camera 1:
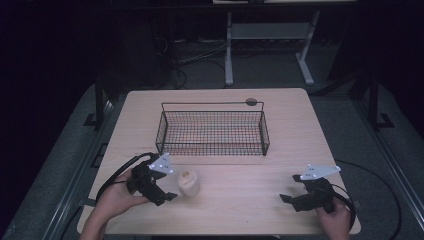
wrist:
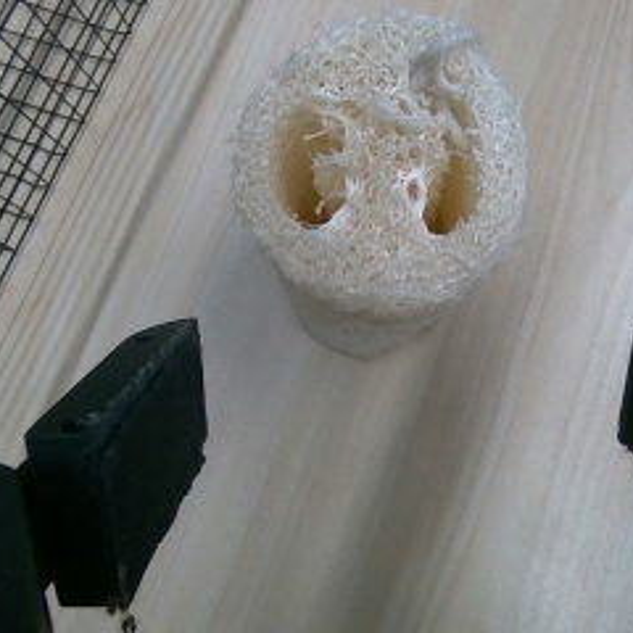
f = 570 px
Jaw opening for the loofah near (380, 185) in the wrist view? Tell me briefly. 2.2 inches or so.
